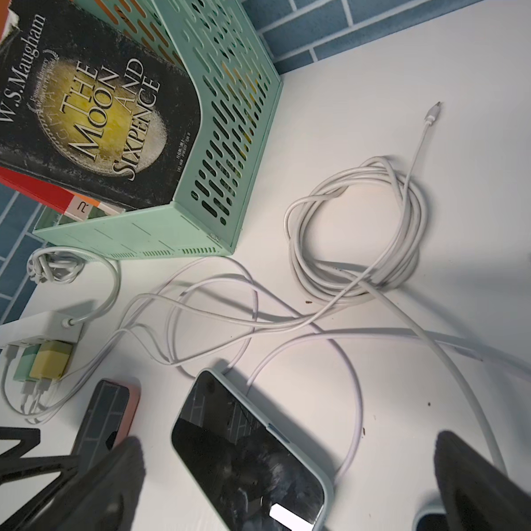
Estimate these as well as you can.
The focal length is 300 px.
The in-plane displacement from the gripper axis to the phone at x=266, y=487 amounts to 1 cm left and 13 cm down.
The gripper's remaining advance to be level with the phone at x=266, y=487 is 6 cm.
